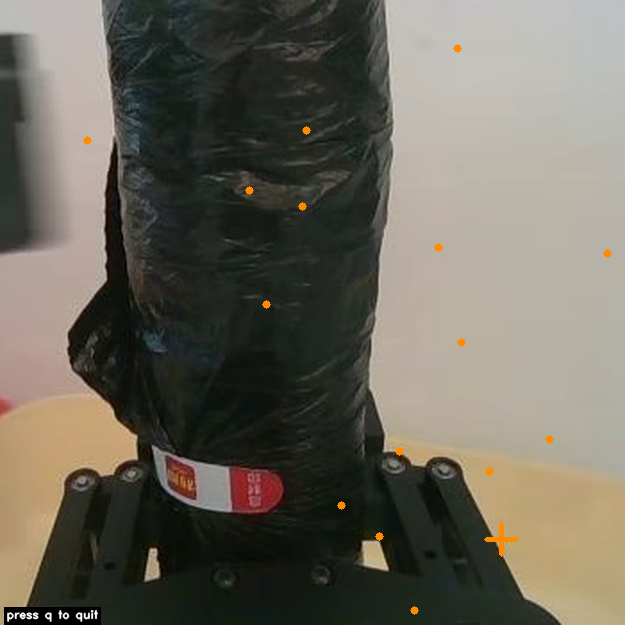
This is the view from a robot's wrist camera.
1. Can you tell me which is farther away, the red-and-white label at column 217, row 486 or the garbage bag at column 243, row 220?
red-and-white label
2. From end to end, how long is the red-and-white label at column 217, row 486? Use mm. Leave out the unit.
24
